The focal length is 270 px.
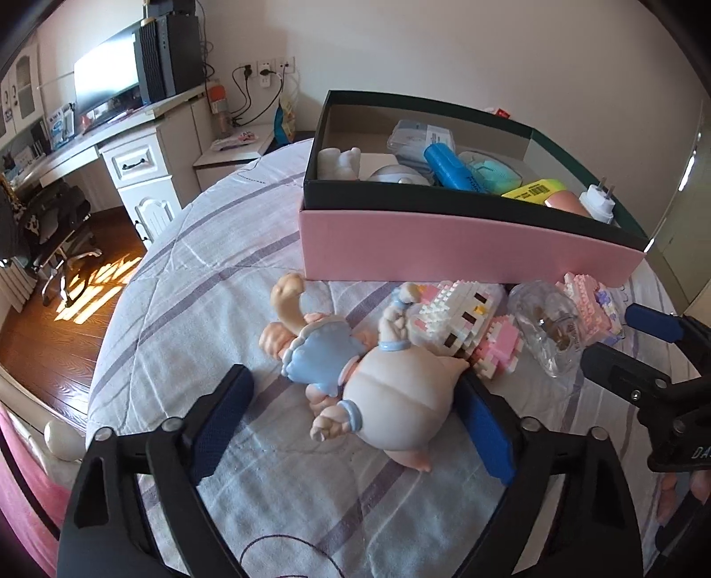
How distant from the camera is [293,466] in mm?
86

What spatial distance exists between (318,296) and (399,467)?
0.089m

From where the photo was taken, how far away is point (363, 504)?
0.256 ft

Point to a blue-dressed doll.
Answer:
[320,347]

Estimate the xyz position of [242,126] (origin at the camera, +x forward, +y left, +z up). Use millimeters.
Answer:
(1046, 503, 783)

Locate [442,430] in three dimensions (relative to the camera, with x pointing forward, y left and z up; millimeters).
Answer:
(98, -38, -57)

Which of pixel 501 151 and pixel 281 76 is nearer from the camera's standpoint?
pixel 501 151

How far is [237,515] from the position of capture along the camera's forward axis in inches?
2.75

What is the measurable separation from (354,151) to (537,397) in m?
0.160

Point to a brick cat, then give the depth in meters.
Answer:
[462, 320], 0.104 meters

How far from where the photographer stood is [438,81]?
930 millimetres

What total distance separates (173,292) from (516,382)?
0.187m

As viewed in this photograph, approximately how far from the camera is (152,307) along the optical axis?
0.124 meters

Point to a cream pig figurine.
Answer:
(400, 396)

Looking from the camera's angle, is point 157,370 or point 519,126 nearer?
point 157,370

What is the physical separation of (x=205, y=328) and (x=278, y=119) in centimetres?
110.2

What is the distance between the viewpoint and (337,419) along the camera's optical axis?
7.6 centimetres

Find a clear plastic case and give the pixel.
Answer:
(547, 329)

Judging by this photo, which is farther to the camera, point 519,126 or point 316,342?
point 519,126

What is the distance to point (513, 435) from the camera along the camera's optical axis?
0.203ft

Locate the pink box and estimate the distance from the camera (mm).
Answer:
[445,240], 126 mm

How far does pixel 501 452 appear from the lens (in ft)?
0.202
